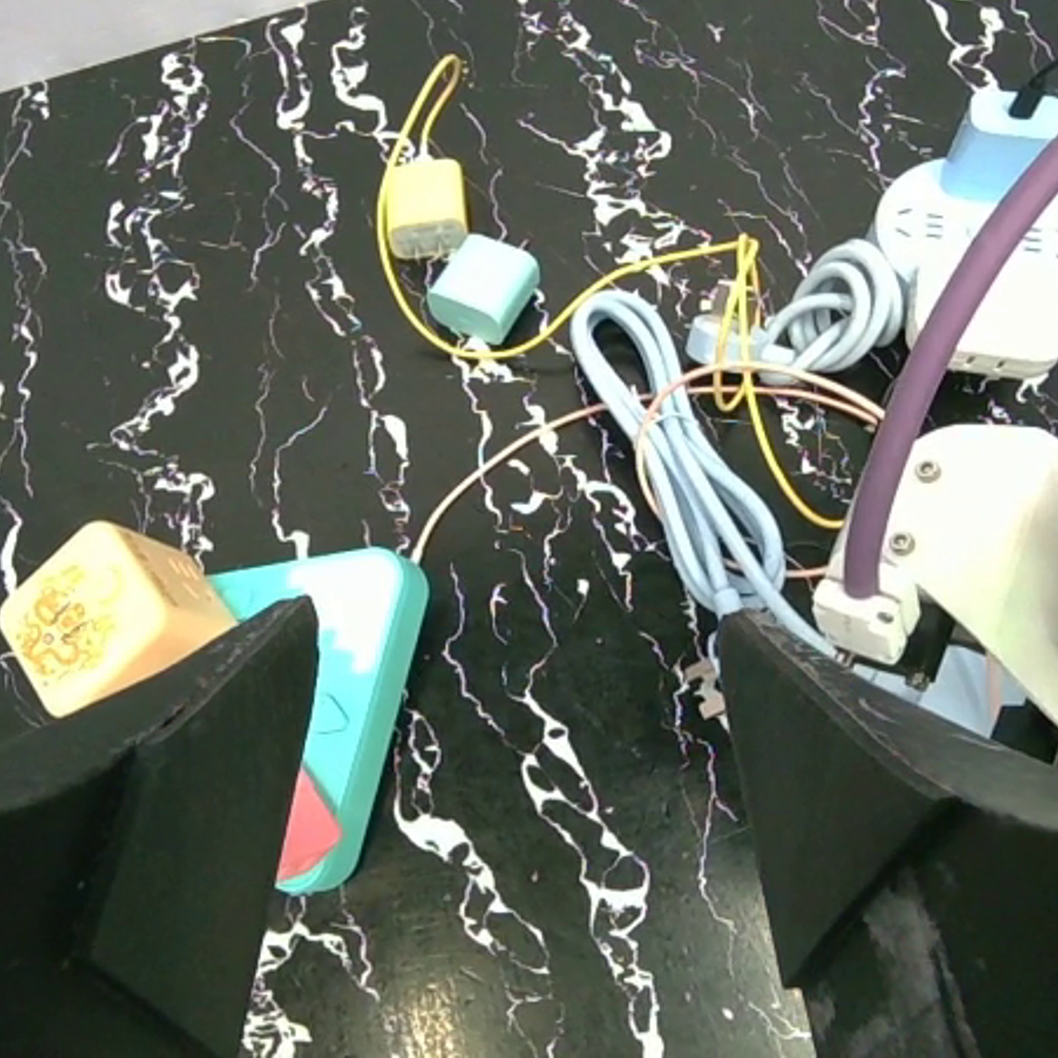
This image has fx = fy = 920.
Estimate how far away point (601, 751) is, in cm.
37.8
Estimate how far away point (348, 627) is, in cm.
36.3
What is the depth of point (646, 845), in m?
0.361
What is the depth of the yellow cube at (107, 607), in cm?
33.3
